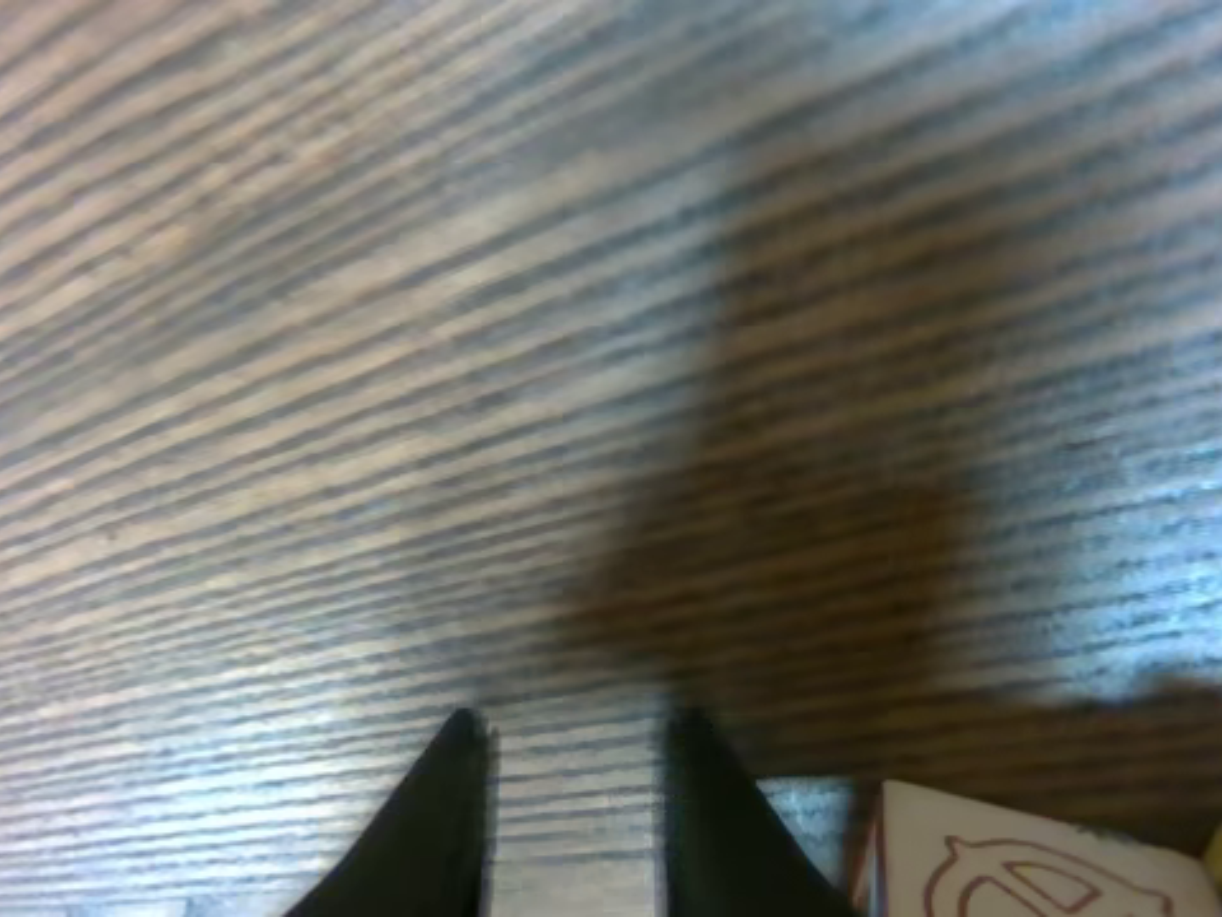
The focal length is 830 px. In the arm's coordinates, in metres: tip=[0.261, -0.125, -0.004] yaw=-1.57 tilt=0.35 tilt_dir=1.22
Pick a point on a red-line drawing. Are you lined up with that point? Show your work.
Red-line drawing: pixel (1052, 882)
Where the gripper would land: (574, 721)
Gap right in the picture ≈ 0.050 m
Gap up in the picture ≈ 0.001 m
Picture right, in the arm's axes = (cos(yaw), sin(yaw)) = (cos(-1.57), sin(-1.57)) = (0.001, -1.000)
Picture up, in the arm's axes = (-sin(yaw), cos(yaw)) = (1.000, 0.001)
Move = gap right × picture right + gap up × picture up = 0.050 × (0.001, -1.000) + 0.001 × (1.000, 0.001) = (0.001, -0.050) m
Goal = tip + move = (0.261, -0.125) + (0.001, -0.050) = (0.262, -0.175) m
Length of the move = √(0.001² + (-0.050)²) = 0.050 m
Lined up (within 0.02 m)? 0.050 ≥ 0.02, so no
